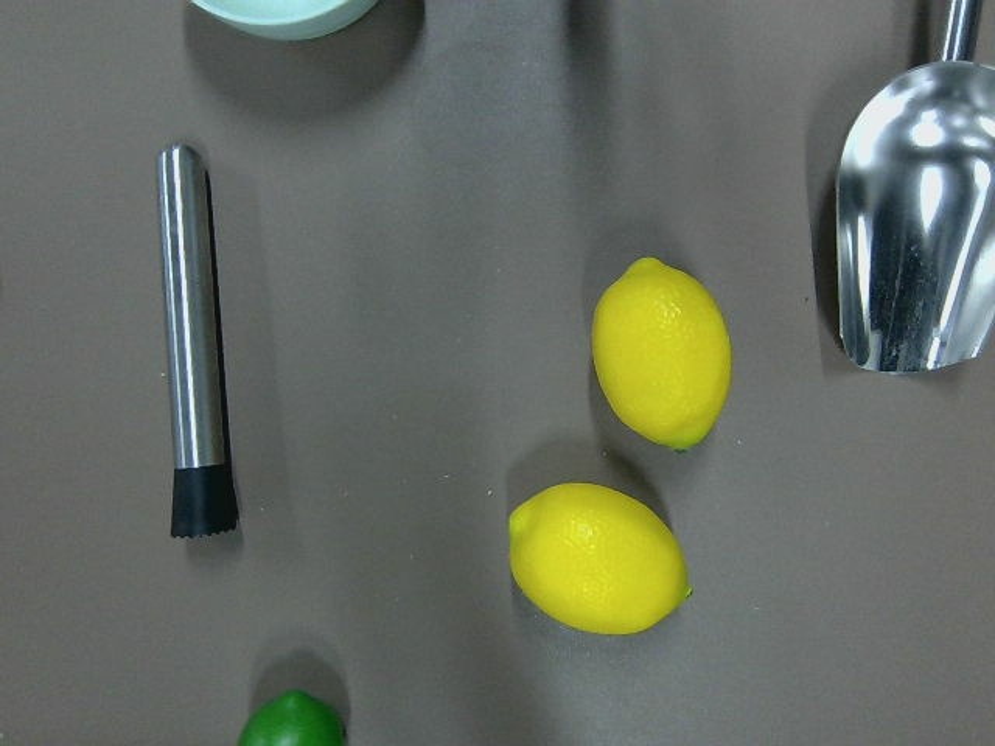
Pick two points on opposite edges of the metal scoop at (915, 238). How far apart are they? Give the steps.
Real size ≈ 14.6 cm
Opposite edges: (915, 69), (915, 370)
Size in pixels = 370 − 69 = 301 px
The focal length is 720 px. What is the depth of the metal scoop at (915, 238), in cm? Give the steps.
Depth = focal length × real size / size in pixels = 720 × 14.6 / 301 = 34.9 cm
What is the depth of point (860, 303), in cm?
36.5
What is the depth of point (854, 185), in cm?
35.7
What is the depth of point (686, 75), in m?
0.387
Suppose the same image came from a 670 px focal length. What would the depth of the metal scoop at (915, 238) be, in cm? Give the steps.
Depth = focal length × real size / size in pixels = 670 × 14.6 / 301 = 32.5 cm
